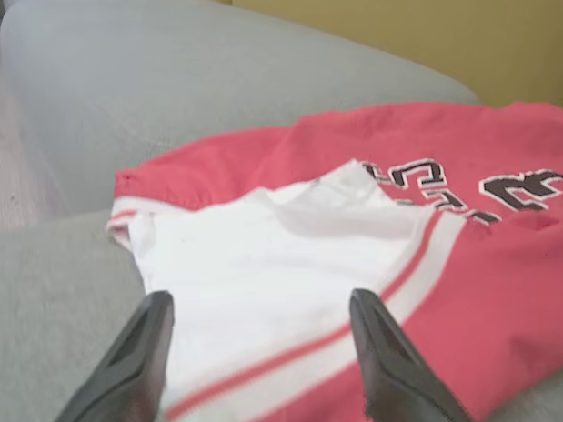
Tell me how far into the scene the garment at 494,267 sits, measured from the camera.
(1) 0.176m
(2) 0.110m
1
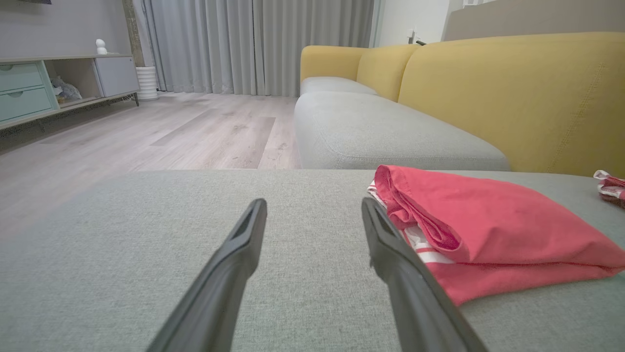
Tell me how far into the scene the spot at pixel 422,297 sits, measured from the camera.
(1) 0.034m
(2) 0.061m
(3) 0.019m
2
